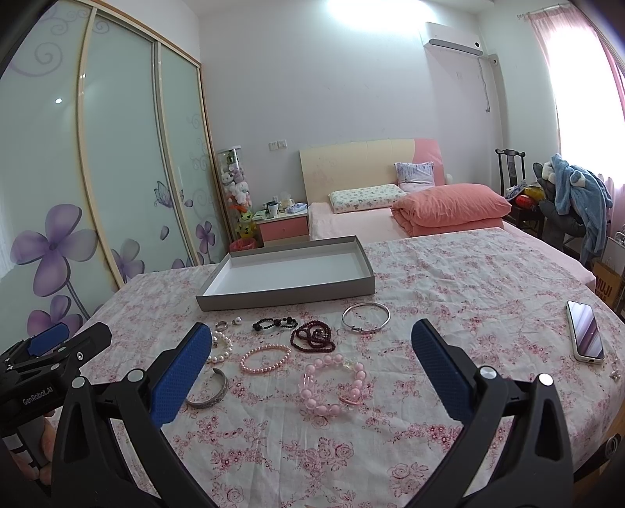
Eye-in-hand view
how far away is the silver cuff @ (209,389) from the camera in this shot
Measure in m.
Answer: 0.25
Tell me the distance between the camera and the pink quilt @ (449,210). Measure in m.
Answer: 1.17
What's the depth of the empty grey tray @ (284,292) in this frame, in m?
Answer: 0.40
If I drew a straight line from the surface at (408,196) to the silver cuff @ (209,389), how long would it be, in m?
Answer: 1.49
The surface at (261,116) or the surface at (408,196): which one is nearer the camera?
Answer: surface at (408,196)
